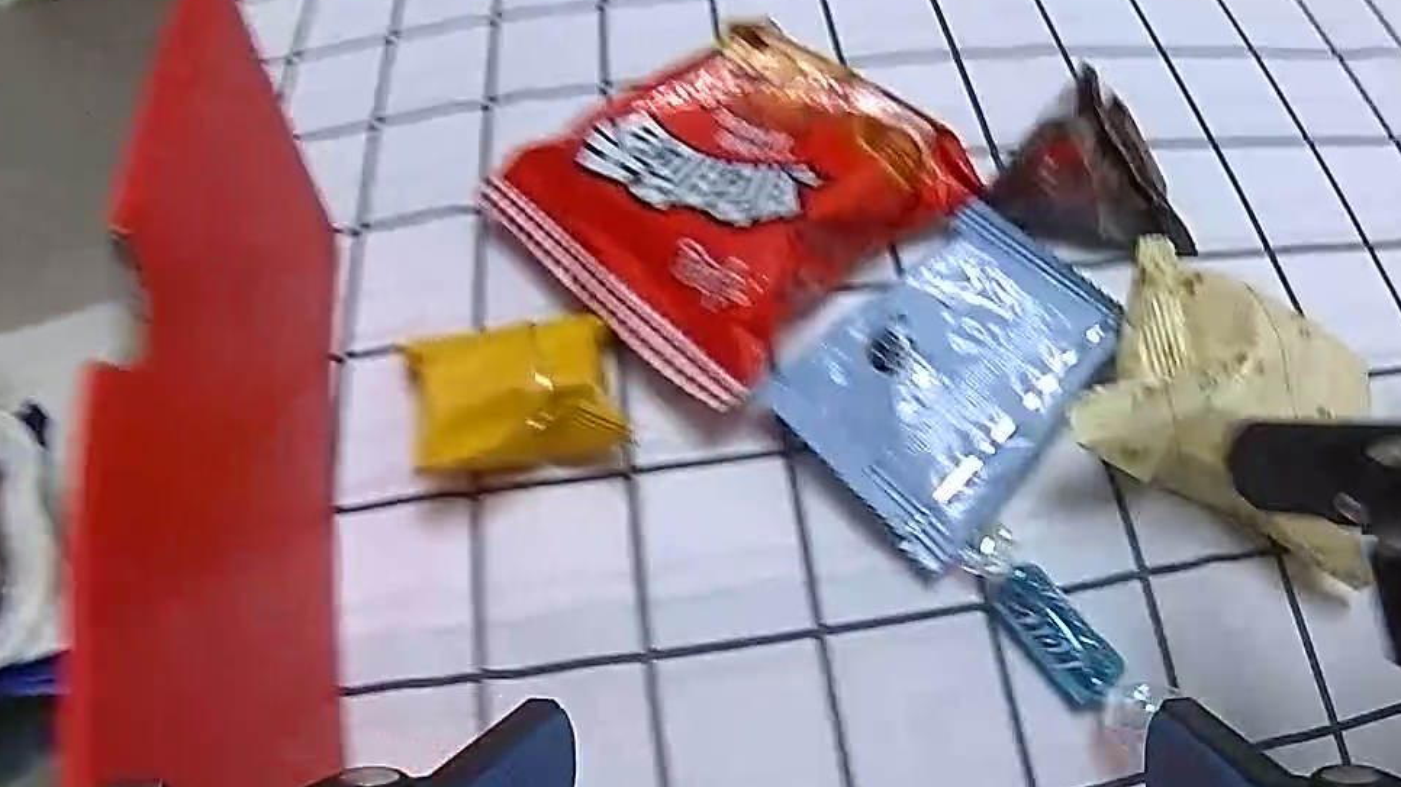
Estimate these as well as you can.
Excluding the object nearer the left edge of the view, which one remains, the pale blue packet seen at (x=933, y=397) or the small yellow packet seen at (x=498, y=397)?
the pale blue packet
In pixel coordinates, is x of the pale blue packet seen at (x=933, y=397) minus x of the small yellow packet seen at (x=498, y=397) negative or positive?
positive
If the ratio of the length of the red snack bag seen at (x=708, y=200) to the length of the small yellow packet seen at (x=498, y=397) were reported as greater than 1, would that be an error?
no
